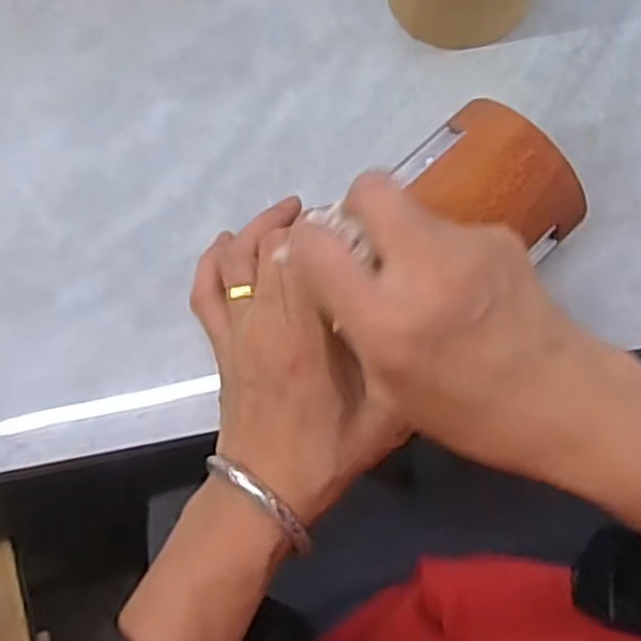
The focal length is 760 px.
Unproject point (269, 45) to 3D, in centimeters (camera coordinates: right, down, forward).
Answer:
(-2.9, -15.9, 42.2)

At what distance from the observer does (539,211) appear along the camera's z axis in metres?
0.326

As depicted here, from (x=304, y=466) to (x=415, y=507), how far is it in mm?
177

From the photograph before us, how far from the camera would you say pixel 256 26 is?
0.424m

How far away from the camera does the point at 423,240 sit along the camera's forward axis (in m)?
0.259

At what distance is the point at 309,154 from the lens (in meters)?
0.408

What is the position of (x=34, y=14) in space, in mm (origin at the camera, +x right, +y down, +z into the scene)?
(-162, -176, 426)

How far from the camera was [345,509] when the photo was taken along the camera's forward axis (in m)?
0.490

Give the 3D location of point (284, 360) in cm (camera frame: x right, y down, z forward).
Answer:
(-1.4, 1.4, 33.0)

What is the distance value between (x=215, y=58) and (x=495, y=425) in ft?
0.891

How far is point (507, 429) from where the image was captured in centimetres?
25.8

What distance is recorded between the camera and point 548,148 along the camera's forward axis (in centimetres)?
32.1

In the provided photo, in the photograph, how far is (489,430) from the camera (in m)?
0.260

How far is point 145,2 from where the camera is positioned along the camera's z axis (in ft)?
1.397

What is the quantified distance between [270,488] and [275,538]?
0.062 ft

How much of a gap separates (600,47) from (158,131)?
0.256 metres

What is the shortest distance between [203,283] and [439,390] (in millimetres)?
154

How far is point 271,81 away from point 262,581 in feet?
0.827
